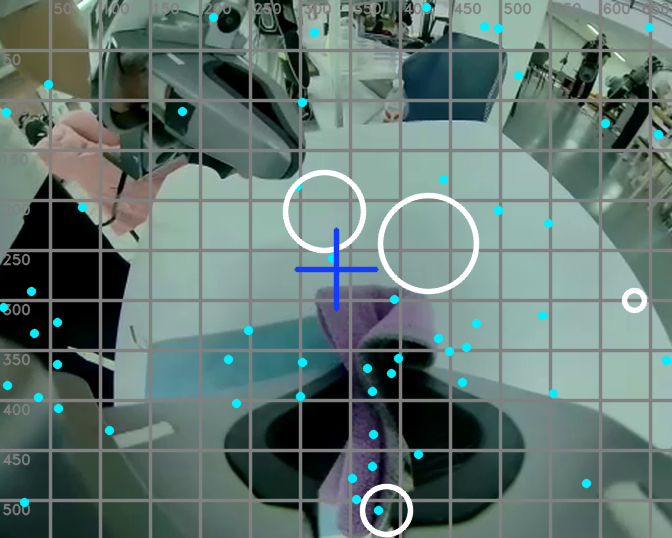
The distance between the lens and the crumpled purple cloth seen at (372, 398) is 86 mm.
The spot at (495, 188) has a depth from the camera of 227 mm.
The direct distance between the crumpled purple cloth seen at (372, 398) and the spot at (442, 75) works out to 848 mm.
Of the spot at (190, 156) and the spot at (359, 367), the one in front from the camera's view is the spot at (359, 367).
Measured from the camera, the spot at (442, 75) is 486 mm away.
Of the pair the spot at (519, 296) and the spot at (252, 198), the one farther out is the spot at (252, 198).
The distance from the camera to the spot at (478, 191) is 227 mm.
